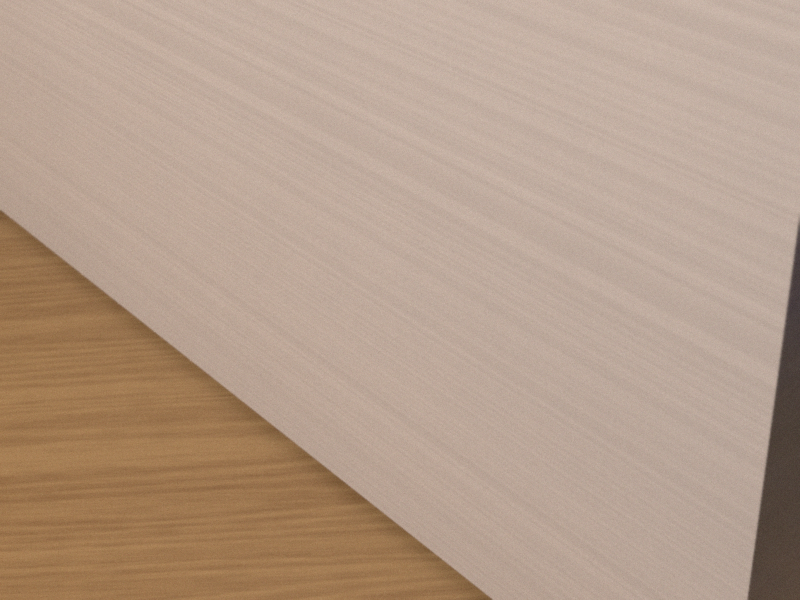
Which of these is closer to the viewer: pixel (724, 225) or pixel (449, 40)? pixel (724, 225)
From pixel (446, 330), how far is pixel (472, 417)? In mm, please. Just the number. 18
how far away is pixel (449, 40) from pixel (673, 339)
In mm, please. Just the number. 55
